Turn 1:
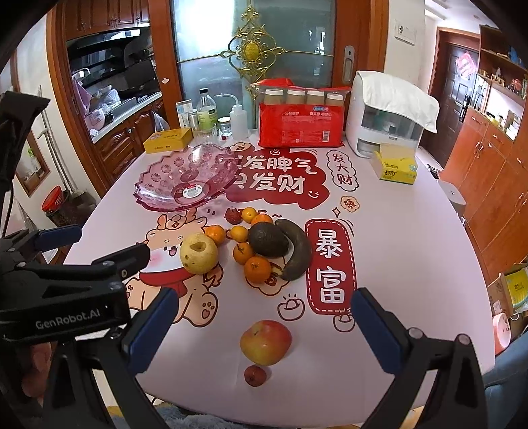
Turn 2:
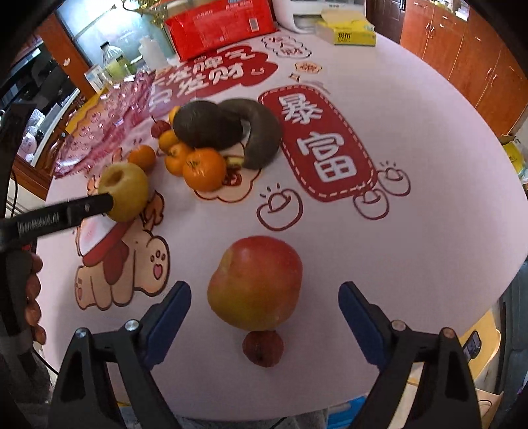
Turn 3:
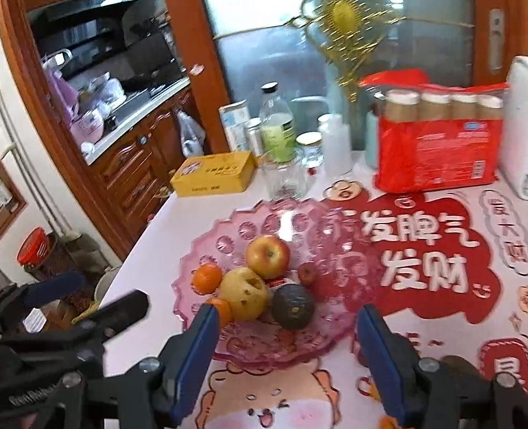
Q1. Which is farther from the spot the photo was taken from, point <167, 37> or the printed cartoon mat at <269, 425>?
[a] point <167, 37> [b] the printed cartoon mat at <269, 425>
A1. [a]

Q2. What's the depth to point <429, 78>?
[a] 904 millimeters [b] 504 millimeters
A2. [b]

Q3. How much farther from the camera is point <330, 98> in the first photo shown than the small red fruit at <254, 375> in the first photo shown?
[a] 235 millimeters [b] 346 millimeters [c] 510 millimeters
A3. [b]

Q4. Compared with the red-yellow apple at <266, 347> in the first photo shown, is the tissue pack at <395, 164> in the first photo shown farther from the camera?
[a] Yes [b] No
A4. [a]

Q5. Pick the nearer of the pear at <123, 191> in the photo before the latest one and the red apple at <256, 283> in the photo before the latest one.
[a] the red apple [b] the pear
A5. [a]

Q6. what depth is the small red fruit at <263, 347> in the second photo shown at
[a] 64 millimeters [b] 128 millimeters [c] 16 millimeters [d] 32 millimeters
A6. [b]

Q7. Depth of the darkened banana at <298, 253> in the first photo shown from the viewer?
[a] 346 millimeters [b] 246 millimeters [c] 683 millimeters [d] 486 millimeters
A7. [a]

